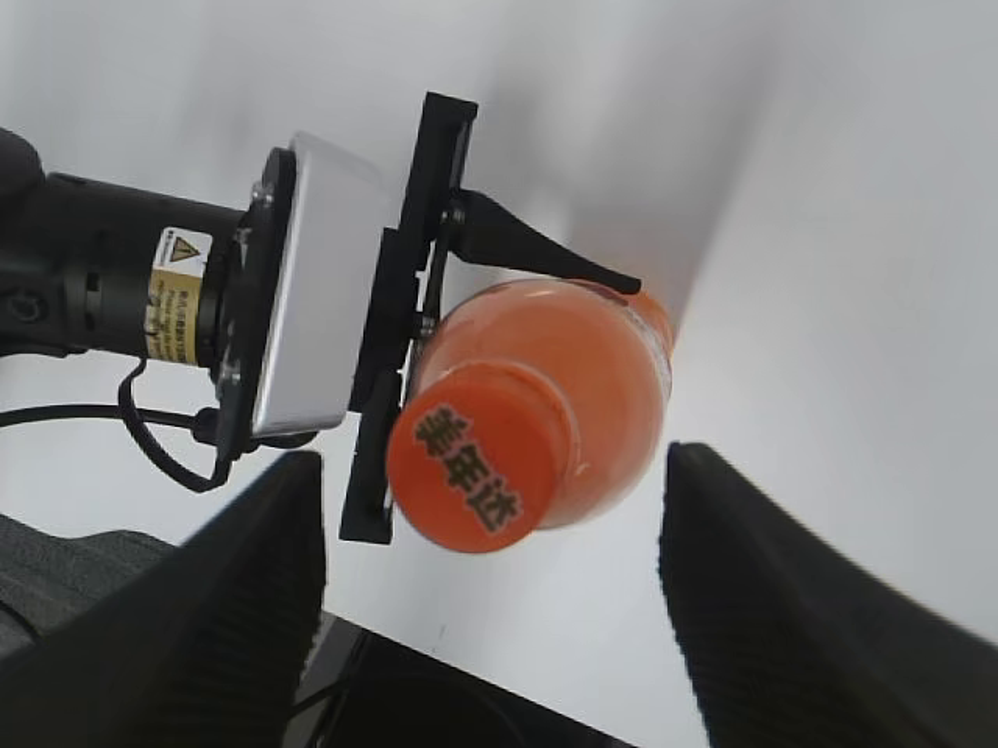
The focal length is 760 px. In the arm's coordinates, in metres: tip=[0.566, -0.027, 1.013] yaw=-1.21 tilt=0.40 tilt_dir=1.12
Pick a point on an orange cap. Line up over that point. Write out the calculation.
Orange cap: pixel (479, 444)
Spot straight below the gripper: (498, 501)
Offset right in the image ≈ -0.003 m
Offset up in the image ≈ 0.009 m
Image right, in the arm's axes = (cos(yaw), sin(yaw)) = (cos(-1.21), sin(-1.21)) = (0.353, -0.936)
Image up, in the arm's axes = (-sin(yaw), cos(yaw)) = (0.936, 0.353)
Move = offset right * image right + offset up * image up = -0.003 * (0.353, -0.936) + 0.009 * (0.936, 0.353) = (0.007, 0.006) m
Target = tip + move = (0.566, -0.027) + (0.007, 0.006) = (0.573, -0.021) m
Length of the move = sqrt(0.007^2 + 0.006^2) = 0.009 m
Lined up already (within 0.02 m)? 0.009 < 0.02, so yes
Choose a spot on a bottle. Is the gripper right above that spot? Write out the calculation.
Bottle: pixel (527, 429)
Spot straight below the gripper: (498, 501)
Offset right in the image ≈ 0.004 m
Offset up in the image ≈ 0.011 m
Image right, in the arm's axes = (cos(yaw), sin(yaw)) = (cos(-1.21), sin(-1.21)) = (0.353, -0.936)
Image up, in the arm's axes = (-sin(yaw), cos(yaw)) = (0.936, 0.353)
Move = offset right * image right + offset up * image up = 0.004 * (0.353, -0.936) + 0.011 * (0.936, 0.353) = (0.012, 0.000) m
Target = tip + move = (0.566, -0.027) + (0.012, 0.000) = (0.578, -0.027) m
Length of the move = sqrt(0.012^2 + 0.000^2) = 0.012 m
Lined up (within 0.02 m)? 0.012 < 0.02, so yes
